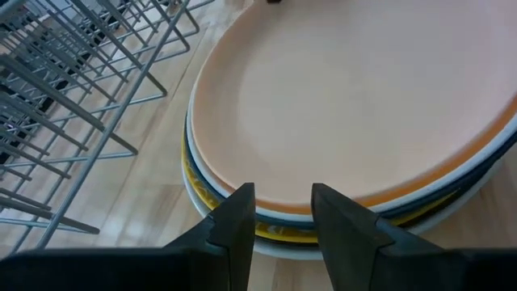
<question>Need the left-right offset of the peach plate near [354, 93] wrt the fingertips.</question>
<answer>Right 1.9 inches</answer>
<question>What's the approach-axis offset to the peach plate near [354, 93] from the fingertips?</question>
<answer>2.7 inches</answer>
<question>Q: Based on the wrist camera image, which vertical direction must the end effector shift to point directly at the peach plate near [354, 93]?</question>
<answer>Up</answer>
